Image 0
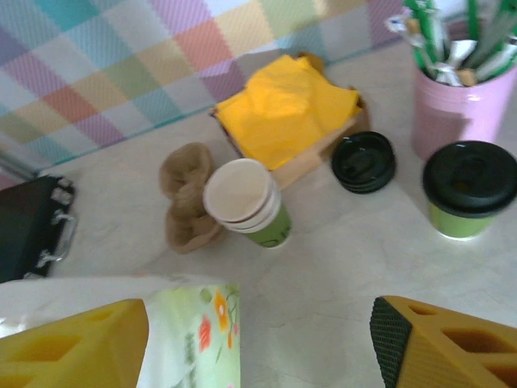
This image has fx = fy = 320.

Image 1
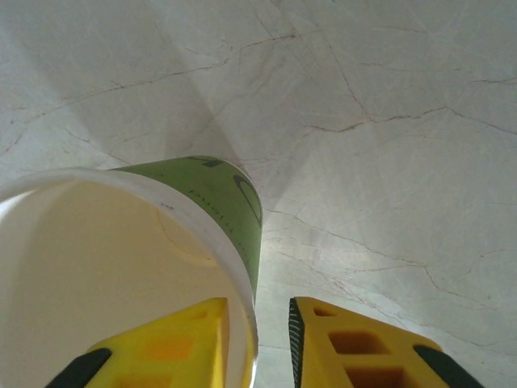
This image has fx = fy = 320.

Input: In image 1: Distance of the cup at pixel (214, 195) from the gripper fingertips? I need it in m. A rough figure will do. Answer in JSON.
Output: {"answer_m": 0.04}
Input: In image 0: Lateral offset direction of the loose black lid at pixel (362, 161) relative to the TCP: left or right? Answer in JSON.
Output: {"answer": "right"}
